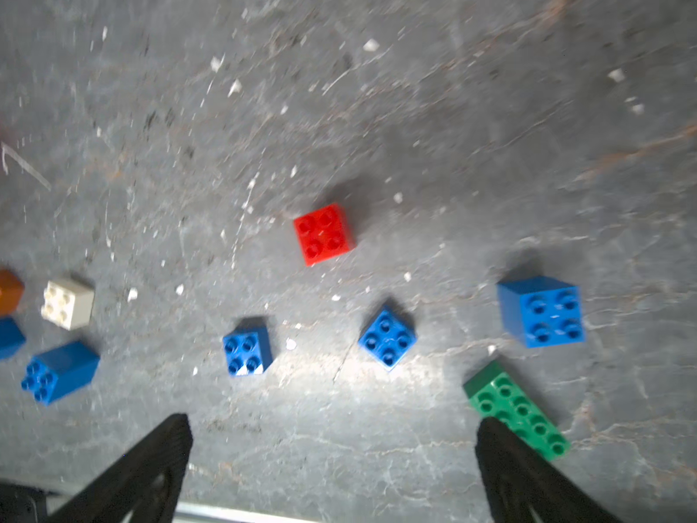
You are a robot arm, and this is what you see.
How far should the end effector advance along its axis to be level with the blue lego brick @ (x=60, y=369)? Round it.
13 centimeters

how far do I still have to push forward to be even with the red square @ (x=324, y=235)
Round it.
12 centimeters

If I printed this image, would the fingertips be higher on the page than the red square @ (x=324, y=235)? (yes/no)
No

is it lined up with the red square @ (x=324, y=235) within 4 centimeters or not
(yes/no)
Yes

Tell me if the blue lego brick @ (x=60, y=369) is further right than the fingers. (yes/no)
No

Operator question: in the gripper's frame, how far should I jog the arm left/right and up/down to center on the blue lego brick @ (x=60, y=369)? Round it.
25 centimeters to the left and 11 centimeters down

